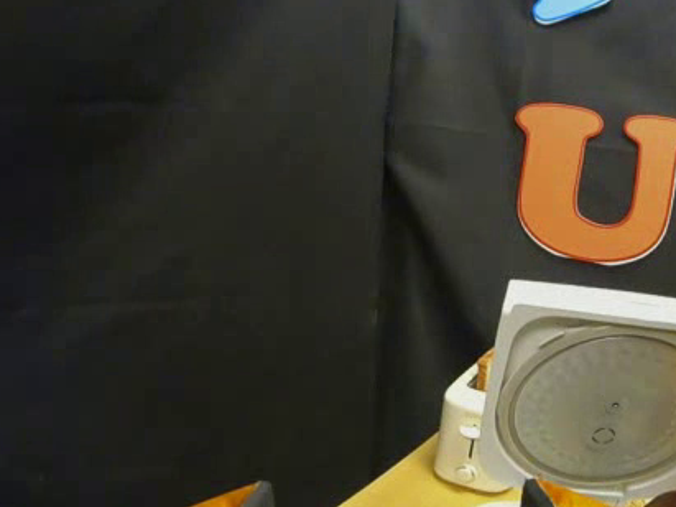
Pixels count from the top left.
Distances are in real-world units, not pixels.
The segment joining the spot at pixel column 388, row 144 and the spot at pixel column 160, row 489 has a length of 82.4 cm.
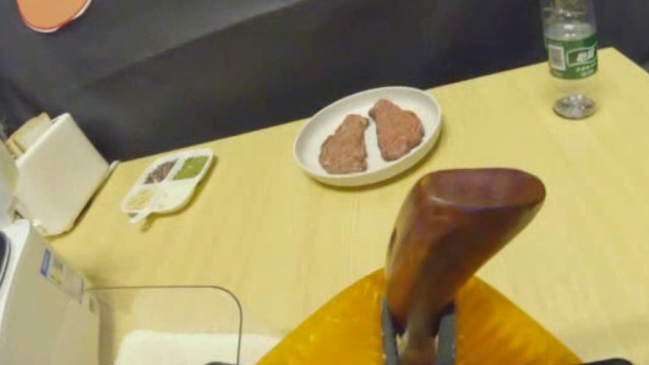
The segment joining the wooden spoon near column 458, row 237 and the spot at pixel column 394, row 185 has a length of 35.7 cm.
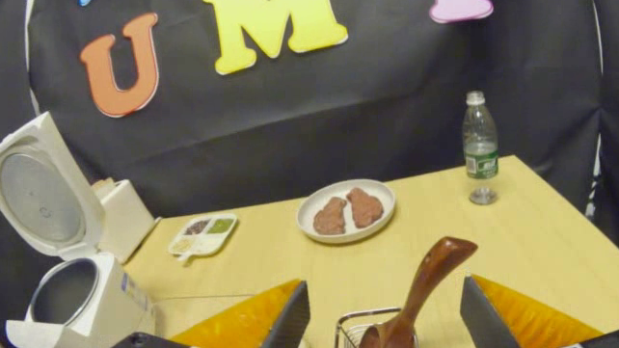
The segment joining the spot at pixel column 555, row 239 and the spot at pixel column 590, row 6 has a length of 83.6 cm.
